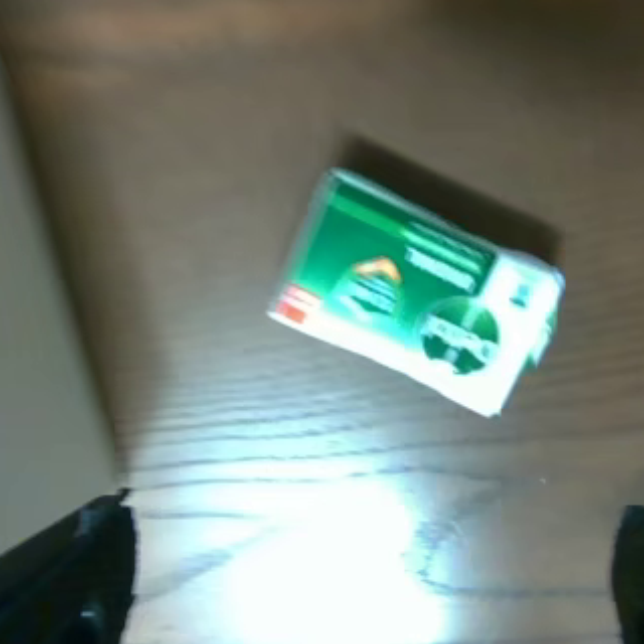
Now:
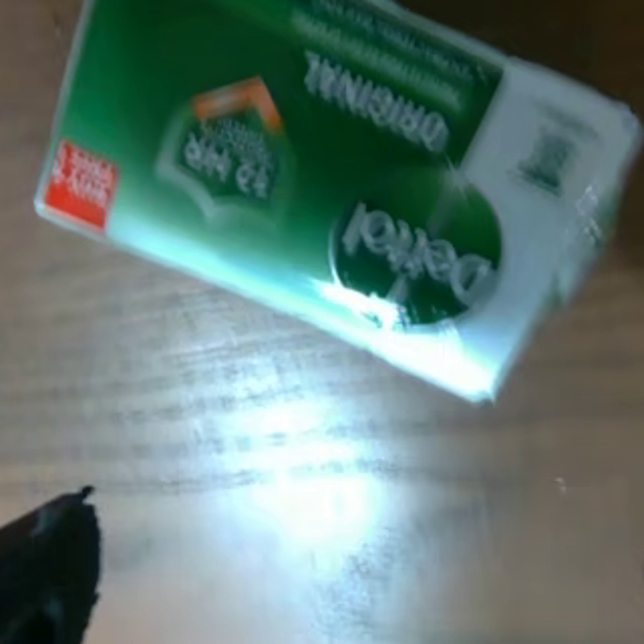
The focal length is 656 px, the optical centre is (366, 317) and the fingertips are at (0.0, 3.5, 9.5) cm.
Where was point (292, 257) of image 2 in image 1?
[401, 340]
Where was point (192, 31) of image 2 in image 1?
[356, 236]
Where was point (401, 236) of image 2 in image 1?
[451, 330]
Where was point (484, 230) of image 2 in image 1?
[491, 328]
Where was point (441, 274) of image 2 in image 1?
[472, 349]
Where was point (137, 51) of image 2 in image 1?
[331, 244]
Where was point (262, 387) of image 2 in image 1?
[371, 418]
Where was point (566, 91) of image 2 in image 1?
[527, 263]
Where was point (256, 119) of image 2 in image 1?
[385, 274]
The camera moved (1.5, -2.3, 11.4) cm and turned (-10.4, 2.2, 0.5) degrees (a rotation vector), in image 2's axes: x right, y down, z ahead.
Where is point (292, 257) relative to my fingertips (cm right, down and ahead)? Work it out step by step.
Match in image 1: (401, 340)
Lens distortion: small
Without the rotation = (401, 340) rotated by (10.4, -2.2, -0.5) degrees = (376, 220)
Shift in x = 376 - 292 = 84 px
Pixels from centre = 376 - 366 = 10 px
Depth = (focal length * move right - pixels from centre * move ahead) / shift = (656 * 1.5 - 10 * 11.4) / 84 = (984 - 114) / 84 = 870 / 84 = 10.4 cm
Right of the camera = (x - centre x) * depth / focal length = (292 - 366) * 10.4 / 656 = -1.2 cm
Down from the camera = (y - centre y) * depth / focal length = (257 - 317) * 10.4 / 656 = -1.0 cm
Offset = (right, down, depth) - fingertips = (-1.2, -1.0, 10.4) - (0.0, 3.5, 9.5) = (-1.2, -4.5, 0.9) cm
Would the fingertips close on that exact spot? no
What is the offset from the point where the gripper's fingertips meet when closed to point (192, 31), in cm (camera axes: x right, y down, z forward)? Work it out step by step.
Match in image 1: (356, 236)
Lens distortion: small
Without the rotation = (356, 236) rotated by (10.4, -2.2, -0.5) degrees = (329, 111)
Shift in x = 329 - 192 = 137 px
Pixels from centre = 329 - 366 = -37 px
Depth = (focal length * move right - pixels from centre * move ahead) / shift = (656 * 1.5 - (-37) * 11.4) / 137 = (984 - (-421.8)) / 137 = 1405.8 / 137 = 10.3 cm
Right of the camera = (x - centre x) * depth / focal length = (192 - 366) * 10.3 / 656 = -2.7 cm
Down from the camera = (y - centre y) * depth / focal length = (31 - 317) * 10.3 / 656 = -4.5 cm
Offset = (right, down, depth) - fingertips = (-2.7, -4.5, 10.3) - (0.0, 3.5, 9.5) = (-2.7, -8.0, 0.8) cm
Would the fingertips close on that exact spot? no
